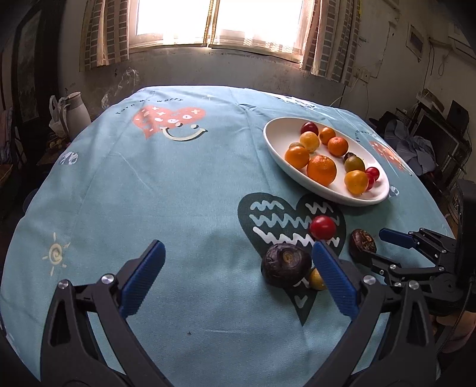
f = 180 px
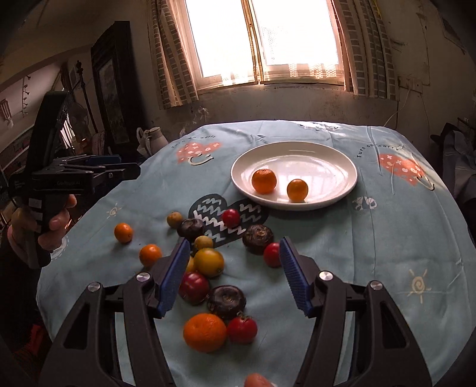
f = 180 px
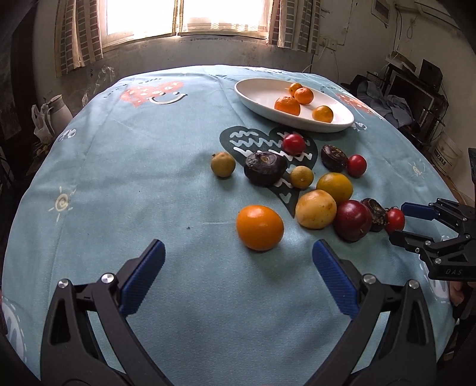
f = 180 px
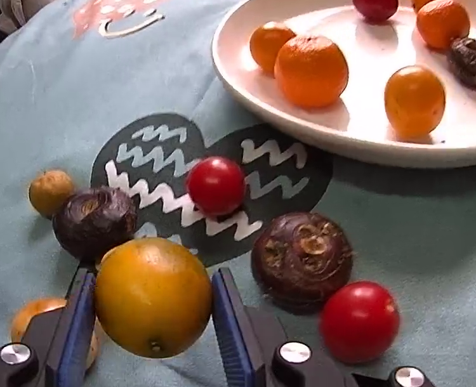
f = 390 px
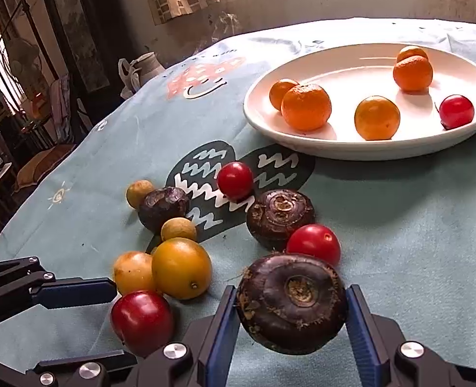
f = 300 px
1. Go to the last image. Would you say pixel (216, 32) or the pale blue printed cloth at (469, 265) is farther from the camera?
pixel (216, 32)
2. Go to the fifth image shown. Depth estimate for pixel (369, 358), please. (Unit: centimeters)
6.8 cm
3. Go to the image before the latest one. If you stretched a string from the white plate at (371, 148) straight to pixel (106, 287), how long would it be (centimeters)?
12.3 cm
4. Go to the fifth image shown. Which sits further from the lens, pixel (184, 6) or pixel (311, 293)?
pixel (184, 6)
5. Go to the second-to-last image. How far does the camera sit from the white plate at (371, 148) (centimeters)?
16.6 cm
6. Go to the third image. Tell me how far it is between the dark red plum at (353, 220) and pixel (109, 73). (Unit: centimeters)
121.4 cm
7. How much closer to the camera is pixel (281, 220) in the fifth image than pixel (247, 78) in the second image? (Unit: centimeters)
83.5 cm
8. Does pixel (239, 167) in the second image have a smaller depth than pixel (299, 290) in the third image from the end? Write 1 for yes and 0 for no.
0
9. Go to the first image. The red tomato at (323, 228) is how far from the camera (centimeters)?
18.3 cm
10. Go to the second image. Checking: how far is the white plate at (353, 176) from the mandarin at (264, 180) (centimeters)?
17.4 cm
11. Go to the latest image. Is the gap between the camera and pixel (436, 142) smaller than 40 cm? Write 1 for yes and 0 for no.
1
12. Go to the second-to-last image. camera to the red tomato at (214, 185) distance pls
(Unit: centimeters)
18.9 cm
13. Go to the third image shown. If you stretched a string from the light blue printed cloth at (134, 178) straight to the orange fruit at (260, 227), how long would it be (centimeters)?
14.4 cm
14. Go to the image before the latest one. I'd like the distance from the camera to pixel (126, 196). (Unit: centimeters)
20.3 cm
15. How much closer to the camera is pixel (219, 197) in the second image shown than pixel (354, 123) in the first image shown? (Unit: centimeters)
15.0 cm
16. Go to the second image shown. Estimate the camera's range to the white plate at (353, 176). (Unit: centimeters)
29.5 cm
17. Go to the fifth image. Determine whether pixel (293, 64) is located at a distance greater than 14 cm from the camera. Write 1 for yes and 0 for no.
1
